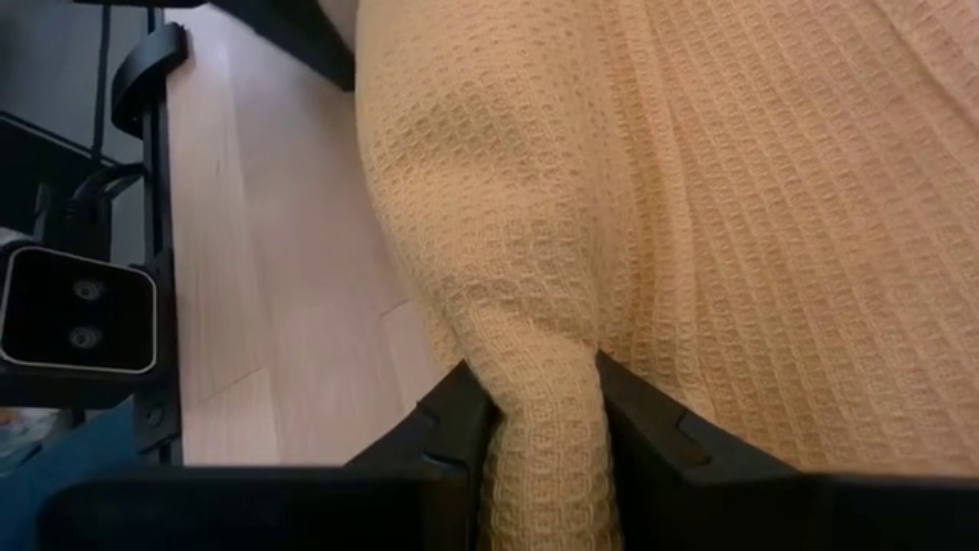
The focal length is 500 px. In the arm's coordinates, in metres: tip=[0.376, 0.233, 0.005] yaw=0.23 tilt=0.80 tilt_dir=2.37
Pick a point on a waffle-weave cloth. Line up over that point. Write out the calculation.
Waffle-weave cloth: pixel (542, 412)
Spot straight below the gripper: (539, 362)
Offset right in the image ≈ 0.013 m
Offset up in the image ≈ -0.011 m
Image right, in the arm's axes = (cos(yaw), sin(yaw)) = (cos(0.23), sin(0.23)) = (0.974, 0.228)
Image up, in the arm's axes = (-sin(yaw), cos(yaw)) = (-0.228, 0.974)
Move = offset right × image right + offset up × image up = 0.013 × (0.974, 0.228) + (-0.011) × (-0.228, 0.974) = (0.015, -0.008) m
Target = tip + move = (0.376, 0.233) + (0.015, -0.008) = (0.391, 0.225) m
Distance to move = √(0.015² + (-0.008)²) = 0.017 m
Already lined up (within 0.02 m)? 0.017 < 0.02, so yes
